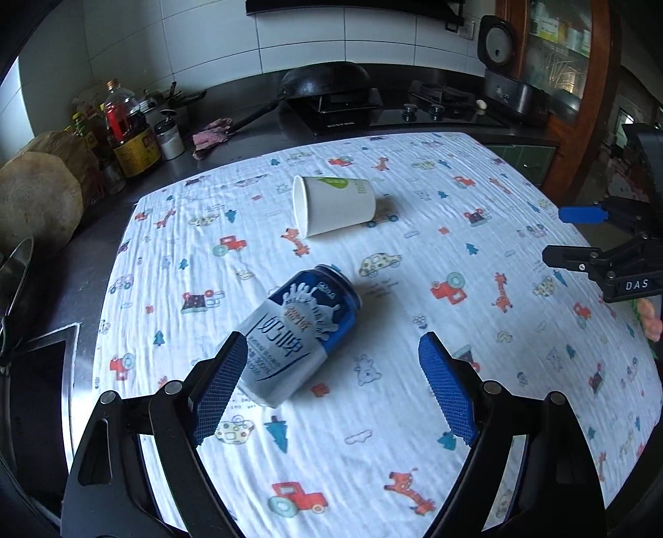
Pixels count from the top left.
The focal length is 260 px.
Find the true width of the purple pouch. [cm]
This image doesn't seem to have a purple pouch in it.
Guess how far the printed tablecloth at (414, 257) is from the lens. [cm]
approximately 27.6 centimeters
What's the grasp width for the white paper cup, in cm?
approximately 5.9 centimeters
Where in the image can you see a black wok?
(323, 83)
